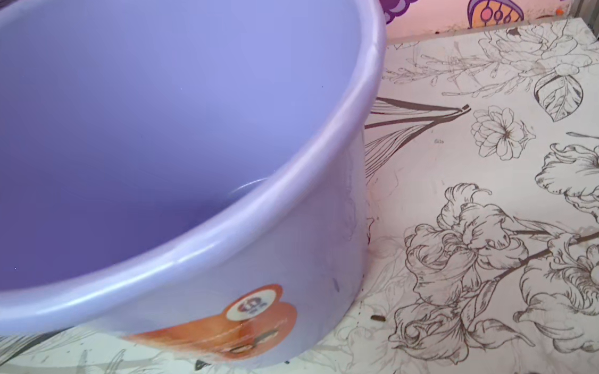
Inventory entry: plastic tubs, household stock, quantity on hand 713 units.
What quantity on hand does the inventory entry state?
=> 713 units
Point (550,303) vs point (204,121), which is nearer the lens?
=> Point (550,303)
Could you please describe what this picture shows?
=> A glossy purple plastic tub with an orange label on its side stands on a white surface printed with line drawings of flowers and leaves.
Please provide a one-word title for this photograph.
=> Container
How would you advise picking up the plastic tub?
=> Grip it firmly by its rim and lift it steadily, keeping it upright.
